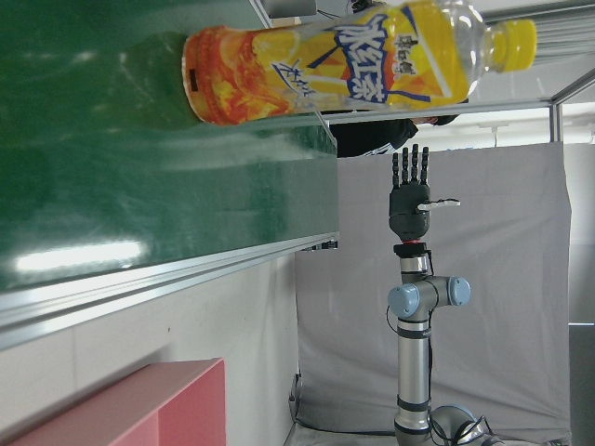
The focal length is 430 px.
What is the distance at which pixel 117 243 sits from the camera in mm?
204

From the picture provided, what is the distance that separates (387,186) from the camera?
1540mm

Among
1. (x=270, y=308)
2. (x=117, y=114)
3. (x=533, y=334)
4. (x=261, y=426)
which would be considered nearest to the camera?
(x=117, y=114)

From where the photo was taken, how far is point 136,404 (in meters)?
0.445

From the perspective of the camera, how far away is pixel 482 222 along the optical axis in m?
1.473

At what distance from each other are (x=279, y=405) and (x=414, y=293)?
1.884ft

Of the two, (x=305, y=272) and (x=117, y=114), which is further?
(x=305, y=272)

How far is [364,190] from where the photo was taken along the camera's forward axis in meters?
1.553

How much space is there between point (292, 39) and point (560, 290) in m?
1.485

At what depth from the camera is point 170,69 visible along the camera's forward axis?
263 millimetres

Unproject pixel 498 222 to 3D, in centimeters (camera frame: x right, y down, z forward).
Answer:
(68.1, -0.1, 146.1)

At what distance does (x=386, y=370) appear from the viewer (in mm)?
1525

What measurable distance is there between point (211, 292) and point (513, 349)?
3.677ft

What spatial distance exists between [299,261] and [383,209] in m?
0.362

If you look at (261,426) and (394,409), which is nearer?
(261,426)

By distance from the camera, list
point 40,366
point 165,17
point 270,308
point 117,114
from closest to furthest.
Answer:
1. point 117,114
2. point 165,17
3. point 40,366
4. point 270,308

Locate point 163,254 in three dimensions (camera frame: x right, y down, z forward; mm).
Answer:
(-78, 18, 247)

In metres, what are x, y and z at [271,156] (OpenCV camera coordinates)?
(-0.032, -0.079, 0.512)

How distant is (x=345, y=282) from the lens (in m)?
1.560

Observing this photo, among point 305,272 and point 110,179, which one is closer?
point 110,179

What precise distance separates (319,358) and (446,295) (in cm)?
65.9

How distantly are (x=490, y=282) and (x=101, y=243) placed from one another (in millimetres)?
1481

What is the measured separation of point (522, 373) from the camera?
4.703 ft
